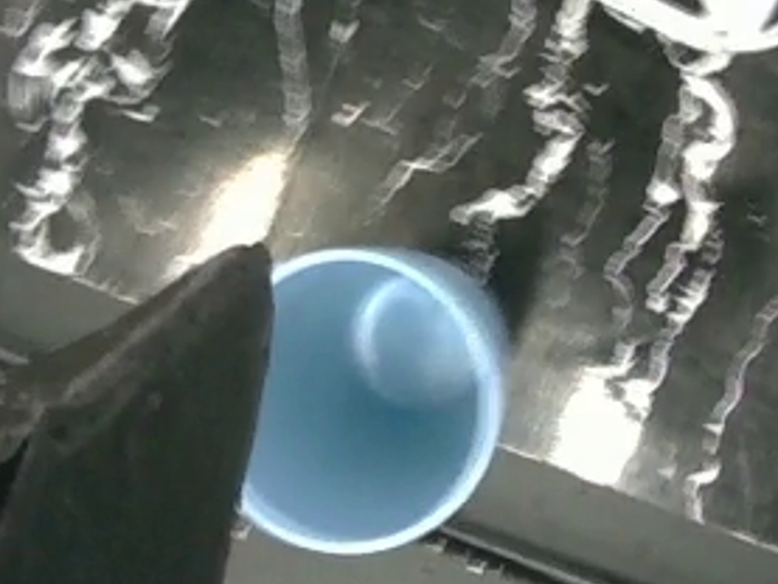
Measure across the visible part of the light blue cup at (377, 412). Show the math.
Actual size ≈ 7.7 cm
Opposite edges: (358, 551), (400, 251)
Apparent size = sqrt((400 - 358)^2 + (551 - 251)^2) = 303 px
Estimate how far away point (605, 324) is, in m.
0.383
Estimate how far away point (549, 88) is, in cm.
38.7
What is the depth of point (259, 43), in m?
0.397
